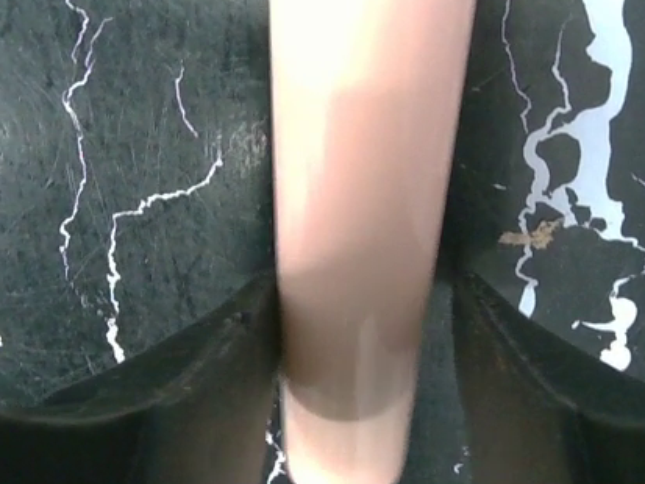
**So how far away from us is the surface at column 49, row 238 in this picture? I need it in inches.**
Close to 6.3 inches.

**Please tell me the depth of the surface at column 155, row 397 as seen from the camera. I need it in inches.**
3.0 inches or so.

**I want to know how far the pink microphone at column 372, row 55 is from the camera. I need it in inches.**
It's about 3.7 inches away.

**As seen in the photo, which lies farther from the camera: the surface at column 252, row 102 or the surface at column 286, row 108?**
It's the surface at column 252, row 102.

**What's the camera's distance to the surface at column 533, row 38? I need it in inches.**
4.7 inches, roughly.

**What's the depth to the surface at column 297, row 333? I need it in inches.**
I'd say 5.2 inches.

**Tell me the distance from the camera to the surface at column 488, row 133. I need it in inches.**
It's 5.2 inches away.

